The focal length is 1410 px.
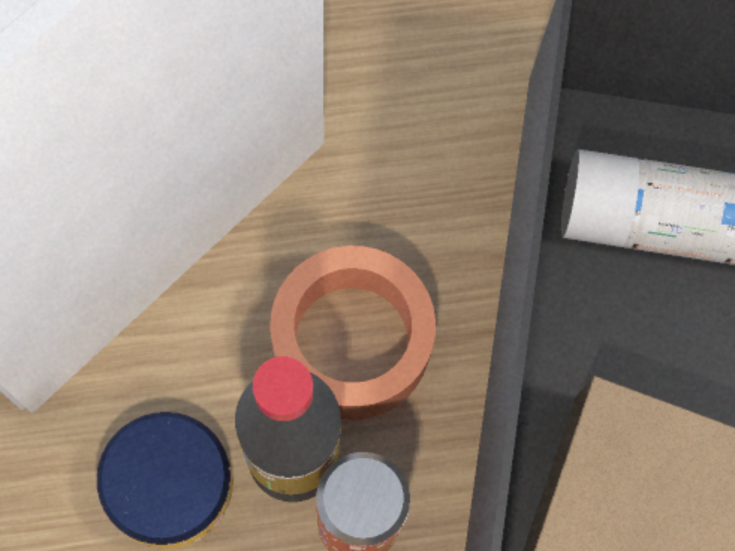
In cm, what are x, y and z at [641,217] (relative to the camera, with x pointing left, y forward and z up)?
(-17.9, 91.9, 3.8)

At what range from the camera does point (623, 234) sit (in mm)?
928

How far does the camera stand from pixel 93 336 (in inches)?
35.76

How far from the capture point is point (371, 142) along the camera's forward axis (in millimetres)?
990

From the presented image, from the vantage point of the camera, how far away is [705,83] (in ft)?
3.149

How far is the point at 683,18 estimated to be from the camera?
880 millimetres

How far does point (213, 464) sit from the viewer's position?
88.8 centimetres

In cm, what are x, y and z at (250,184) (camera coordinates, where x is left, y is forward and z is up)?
(7.7, 92.9, 6.0)

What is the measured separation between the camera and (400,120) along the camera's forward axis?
0.995 metres

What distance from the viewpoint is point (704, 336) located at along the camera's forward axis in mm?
954

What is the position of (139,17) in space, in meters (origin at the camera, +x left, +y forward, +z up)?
(0.101, 0.626, 0.114)

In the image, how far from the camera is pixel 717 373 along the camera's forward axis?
0.947m
